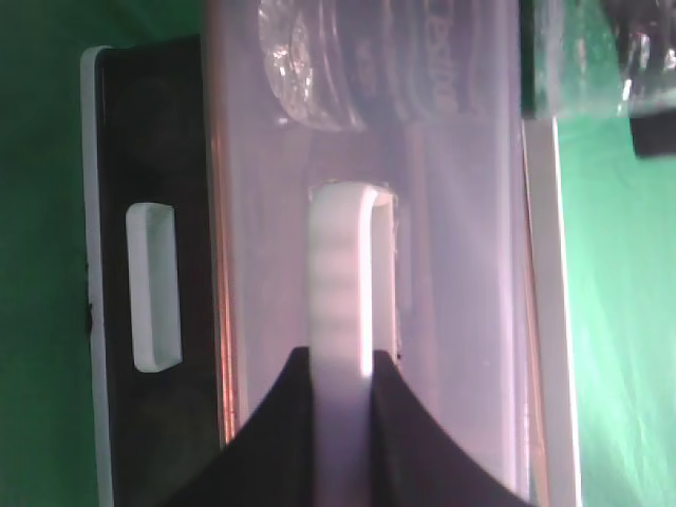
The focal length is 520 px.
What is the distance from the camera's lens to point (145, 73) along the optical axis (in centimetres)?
35.7

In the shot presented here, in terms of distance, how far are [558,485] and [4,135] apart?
357mm

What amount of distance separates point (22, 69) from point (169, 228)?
0.428 feet

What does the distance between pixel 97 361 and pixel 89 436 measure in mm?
48

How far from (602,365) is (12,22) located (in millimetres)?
519

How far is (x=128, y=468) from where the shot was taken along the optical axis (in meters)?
0.339

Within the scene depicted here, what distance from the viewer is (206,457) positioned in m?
0.323

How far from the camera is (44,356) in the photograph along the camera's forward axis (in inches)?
12.32

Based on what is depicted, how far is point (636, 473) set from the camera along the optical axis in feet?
1.496

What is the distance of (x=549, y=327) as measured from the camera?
259 mm

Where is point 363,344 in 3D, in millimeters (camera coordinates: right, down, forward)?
(4, 21, 98)

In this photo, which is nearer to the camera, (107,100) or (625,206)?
(107,100)

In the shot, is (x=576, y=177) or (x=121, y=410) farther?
(x=576, y=177)

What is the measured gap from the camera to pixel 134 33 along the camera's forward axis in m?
0.429

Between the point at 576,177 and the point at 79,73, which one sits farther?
the point at 576,177

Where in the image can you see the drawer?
(360, 210)

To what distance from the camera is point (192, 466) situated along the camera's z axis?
0.326 metres

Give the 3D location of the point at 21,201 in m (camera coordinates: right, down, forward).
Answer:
(-0.189, -0.020, 0.309)
